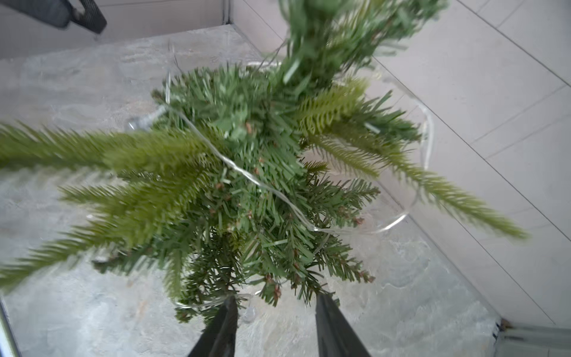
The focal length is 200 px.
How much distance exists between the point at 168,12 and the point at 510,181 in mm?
972

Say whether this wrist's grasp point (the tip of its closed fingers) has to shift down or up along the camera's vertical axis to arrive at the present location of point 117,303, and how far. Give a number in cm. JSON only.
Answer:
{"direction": "down", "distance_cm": 12.1}

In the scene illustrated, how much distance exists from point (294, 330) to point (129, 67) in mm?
724

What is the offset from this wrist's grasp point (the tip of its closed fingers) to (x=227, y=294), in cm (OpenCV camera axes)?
(-4.2, 3.2, 7.2)

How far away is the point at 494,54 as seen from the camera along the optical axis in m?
0.324

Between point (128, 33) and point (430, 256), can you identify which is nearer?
point (430, 256)

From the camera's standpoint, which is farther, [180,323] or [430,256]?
[430,256]

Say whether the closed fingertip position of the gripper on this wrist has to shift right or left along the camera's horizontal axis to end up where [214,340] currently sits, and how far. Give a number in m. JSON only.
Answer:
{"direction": "left", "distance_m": 0.021}

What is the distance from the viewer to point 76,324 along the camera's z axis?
29.9cm

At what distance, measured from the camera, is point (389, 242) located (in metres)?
0.491

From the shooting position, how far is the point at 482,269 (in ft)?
1.622

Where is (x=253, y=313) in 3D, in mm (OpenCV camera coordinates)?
(-43, 207, 359)

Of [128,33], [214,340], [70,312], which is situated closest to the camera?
[214,340]

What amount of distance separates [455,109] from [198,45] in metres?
0.720

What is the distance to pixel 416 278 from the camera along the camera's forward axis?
1.526 feet

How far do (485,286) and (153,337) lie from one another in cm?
74.8

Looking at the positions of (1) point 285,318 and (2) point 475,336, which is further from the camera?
(2) point 475,336

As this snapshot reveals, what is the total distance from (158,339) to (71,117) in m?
0.478

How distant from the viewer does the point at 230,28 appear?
73.1 cm

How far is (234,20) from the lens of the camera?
73.1 cm

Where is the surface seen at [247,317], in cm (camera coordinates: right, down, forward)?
(-5.2, 21.1, 35.4)

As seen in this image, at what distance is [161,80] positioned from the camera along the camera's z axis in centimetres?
55.0

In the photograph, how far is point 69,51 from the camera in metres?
0.538

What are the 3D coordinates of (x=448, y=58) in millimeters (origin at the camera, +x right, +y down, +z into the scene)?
(313, -223, 363)

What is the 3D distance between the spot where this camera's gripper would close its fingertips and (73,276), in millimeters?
411

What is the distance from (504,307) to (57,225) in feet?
3.145

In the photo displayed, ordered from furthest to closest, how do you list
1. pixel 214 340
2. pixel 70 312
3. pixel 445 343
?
pixel 445 343
pixel 70 312
pixel 214 340
